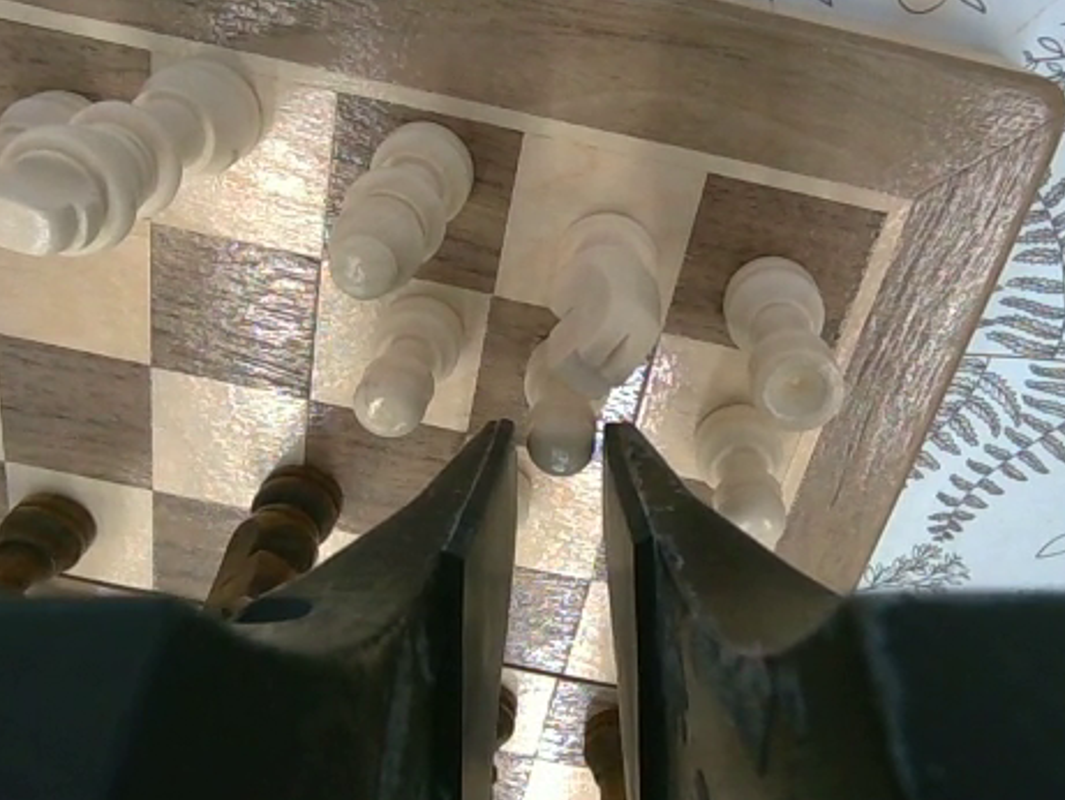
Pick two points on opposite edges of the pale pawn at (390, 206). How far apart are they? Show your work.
True size ~ 1.4 cm
Edge pixels: (356, 182), (441, 242)
Apparent size = sqrt((441 - 356)**2 + (242 - 182)**2) = 104 px
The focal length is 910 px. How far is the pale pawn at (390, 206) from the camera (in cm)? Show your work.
Depth = focal length * true size / apparent size = 910 * 1.4 / 104 = 12.2 cm
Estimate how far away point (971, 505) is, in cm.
20.5
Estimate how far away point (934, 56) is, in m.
0.139
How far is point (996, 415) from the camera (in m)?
0.194
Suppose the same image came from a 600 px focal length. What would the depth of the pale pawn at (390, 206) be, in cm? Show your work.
Depth = focal length * true size / apparent size = 600 * 1.4 / 104 = 8.1 cm
